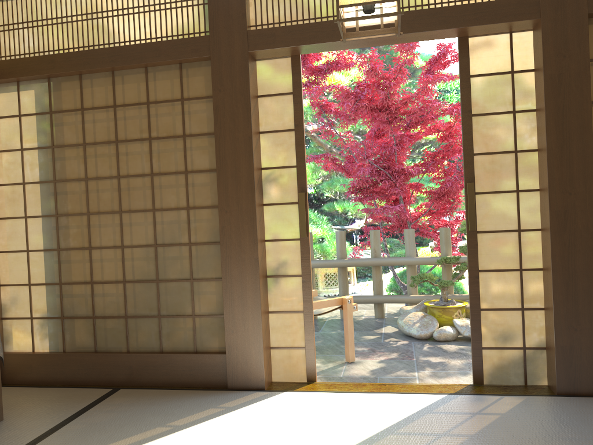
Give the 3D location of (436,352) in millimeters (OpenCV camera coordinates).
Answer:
(1209, 1124, 4441)

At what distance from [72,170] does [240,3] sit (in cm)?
168

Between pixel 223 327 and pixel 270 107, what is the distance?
155 centimetres

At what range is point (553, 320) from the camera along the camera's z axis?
120 inches

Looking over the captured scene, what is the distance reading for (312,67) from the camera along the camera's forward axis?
6.64 meters

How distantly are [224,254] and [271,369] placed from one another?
0.89 m

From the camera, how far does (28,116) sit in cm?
378

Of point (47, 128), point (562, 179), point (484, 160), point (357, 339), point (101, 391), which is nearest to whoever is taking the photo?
point (562, 179)

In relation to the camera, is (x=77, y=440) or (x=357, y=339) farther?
(x=357, y=339)

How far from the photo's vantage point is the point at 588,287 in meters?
3.00

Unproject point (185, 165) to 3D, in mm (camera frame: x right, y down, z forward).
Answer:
(-766, -394, 3547)

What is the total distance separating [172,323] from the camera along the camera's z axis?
3.60 metres

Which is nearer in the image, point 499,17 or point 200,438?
point 200,438

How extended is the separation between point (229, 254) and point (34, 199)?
62.1 inches

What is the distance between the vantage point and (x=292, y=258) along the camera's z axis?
3540 millimetres

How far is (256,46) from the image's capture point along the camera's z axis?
335 centimetres

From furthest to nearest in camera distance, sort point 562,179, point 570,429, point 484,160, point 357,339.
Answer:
1. point 357,339
2. point 484,160
3. point 562,179
4. point 570,429

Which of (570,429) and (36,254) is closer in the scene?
(570,429)

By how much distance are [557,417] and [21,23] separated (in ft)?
14.3

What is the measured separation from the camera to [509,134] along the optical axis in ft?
10.7

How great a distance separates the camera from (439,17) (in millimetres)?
3127

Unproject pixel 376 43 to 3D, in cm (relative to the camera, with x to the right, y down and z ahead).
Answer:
(52, -116, 333)

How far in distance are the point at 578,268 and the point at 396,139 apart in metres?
3.44
